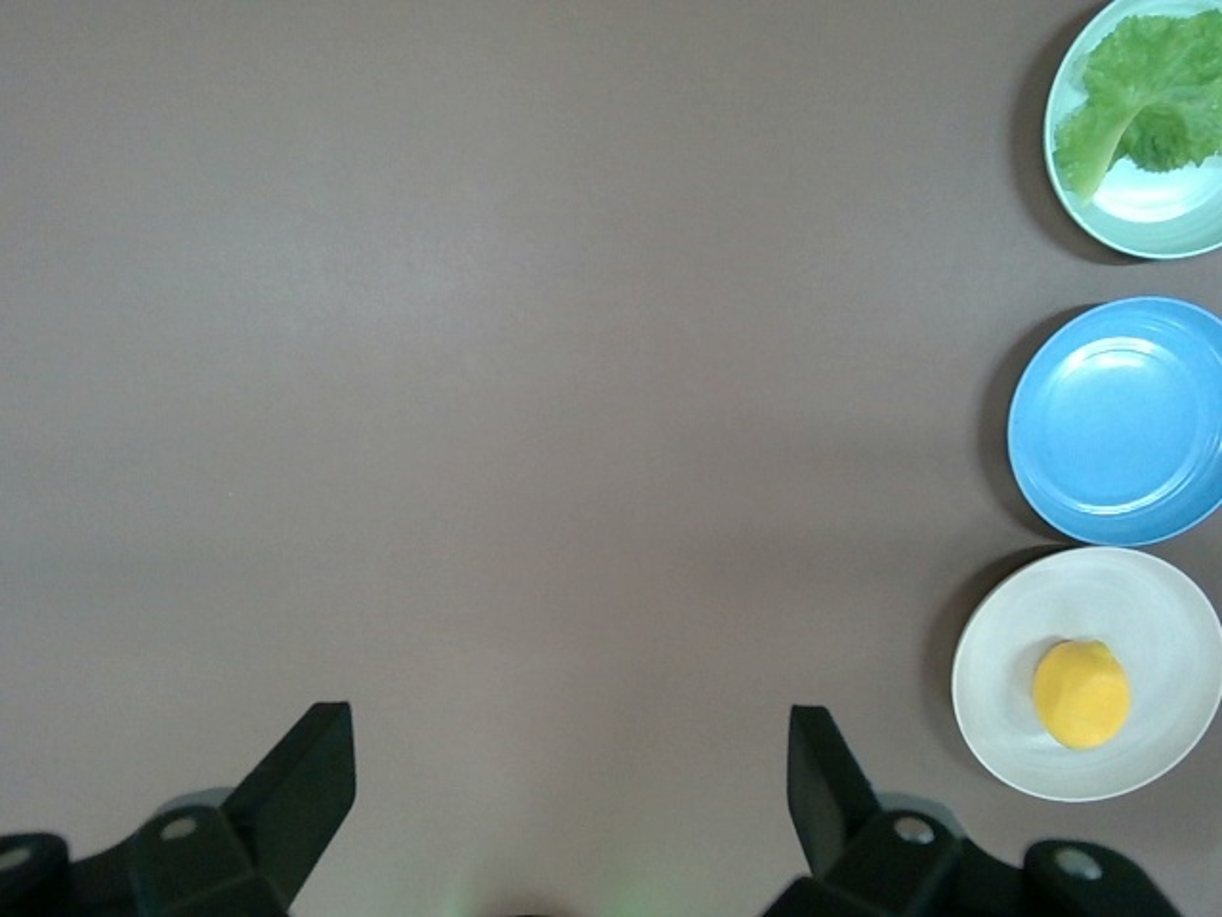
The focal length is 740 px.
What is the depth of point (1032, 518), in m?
0.619
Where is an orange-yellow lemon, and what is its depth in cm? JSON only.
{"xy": [1081, 692], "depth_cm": 58.1}
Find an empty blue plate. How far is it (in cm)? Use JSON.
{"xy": [1125, 419], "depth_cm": 59.5}
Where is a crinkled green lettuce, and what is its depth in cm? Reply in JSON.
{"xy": [1144, 102], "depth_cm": 54.2}
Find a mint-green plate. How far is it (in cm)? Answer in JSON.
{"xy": [1167, 213], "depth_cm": 56.6}
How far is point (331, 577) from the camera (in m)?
0.632
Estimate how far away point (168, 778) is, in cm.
66.5
